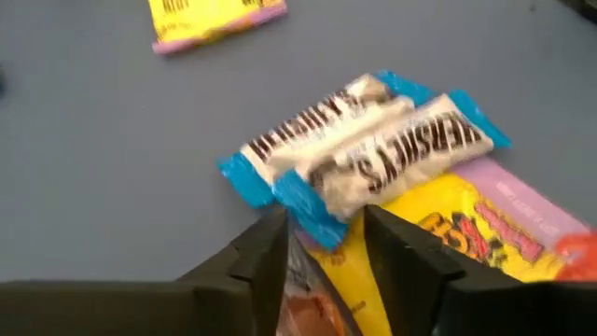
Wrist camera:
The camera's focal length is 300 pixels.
Question: Should the hand be moved left or right to match up with the blue bars at column 364, row 154?
Answer: right

Question: How far does the hand need to go straight ahead to be even with the blue bars at column 364, row 154 in millimeters? Leave out the unit.
Answer: 13

Question: wrist cam: the blue bars at column 364, row 154 above or below the jaws' center line, how far
(Unit: millimeters)
Answer: up: 22

